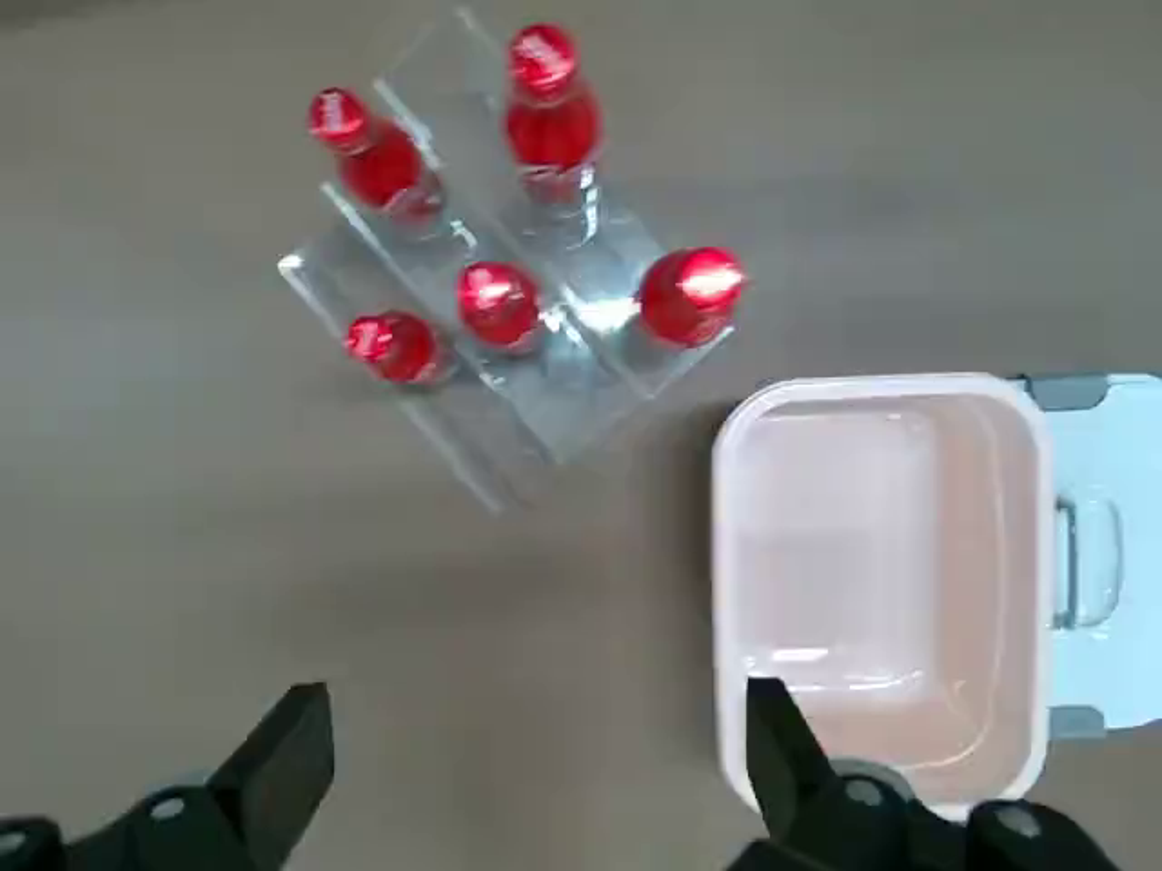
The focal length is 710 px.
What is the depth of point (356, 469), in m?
0.645
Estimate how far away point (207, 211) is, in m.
0.626
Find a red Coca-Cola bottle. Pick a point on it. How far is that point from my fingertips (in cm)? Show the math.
Where the fingertips would meet: at (544, 684), depth ≈ 15.6 cm
Red Coca-Cola bottle: at (554, 117), depth ≈ 33.5 cm
Forward = object depth - fingertip depth = 33.5 - 15.6 = 17.9 cm
Right of the fingertips ≈ -0.5 cm
Down from the fingertips ≈ -20.8 cm
Distance = √(forward² + right² + down²) = √(17.9² + (-0.5)² + (-20.8)²) = 27.4 cm
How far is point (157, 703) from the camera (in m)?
0.668
